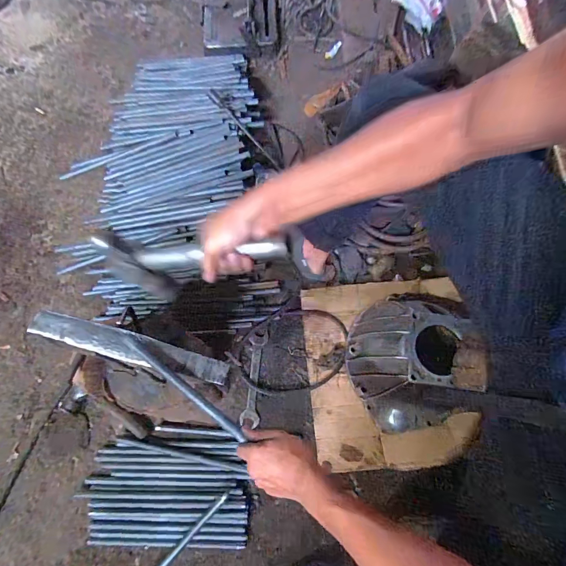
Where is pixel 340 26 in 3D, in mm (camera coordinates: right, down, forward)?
(203, -892, 1257)

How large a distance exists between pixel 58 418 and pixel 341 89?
4.081 feet

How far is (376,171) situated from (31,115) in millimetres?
1309

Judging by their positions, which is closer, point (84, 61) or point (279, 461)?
point (279, 461)

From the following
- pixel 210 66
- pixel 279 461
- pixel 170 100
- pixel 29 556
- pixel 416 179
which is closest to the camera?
pixel 416 179

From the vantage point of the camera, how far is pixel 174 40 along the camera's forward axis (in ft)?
4.152

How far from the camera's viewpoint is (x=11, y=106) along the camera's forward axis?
3.906ft

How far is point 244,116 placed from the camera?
986mm

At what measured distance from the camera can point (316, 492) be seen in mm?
394

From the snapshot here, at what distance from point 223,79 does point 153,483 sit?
1105mm

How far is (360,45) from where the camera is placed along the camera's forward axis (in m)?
1.192

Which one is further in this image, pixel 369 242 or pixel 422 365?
pixel 369 242

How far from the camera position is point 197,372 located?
0.528 m

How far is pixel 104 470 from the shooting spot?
751 millimetres

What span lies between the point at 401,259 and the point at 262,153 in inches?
19.87

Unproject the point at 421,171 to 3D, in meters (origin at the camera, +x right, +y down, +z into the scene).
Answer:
(0.147, -0.118, 0.375)

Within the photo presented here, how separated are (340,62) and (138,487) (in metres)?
1.396

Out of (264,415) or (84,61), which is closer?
(264,415)

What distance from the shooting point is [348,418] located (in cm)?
80.6

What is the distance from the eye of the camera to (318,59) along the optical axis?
1.248 meters

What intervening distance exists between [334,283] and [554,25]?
1.339 metres

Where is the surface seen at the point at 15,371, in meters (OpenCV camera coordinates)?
(-0.671, 0.224, 0.844)

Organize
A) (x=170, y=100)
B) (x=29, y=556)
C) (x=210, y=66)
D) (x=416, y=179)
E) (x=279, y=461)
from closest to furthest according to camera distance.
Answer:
(x=416, y=179), (x=279, y=461), (x=29, y=556), (x=170, y=100), (x=210, y=66)
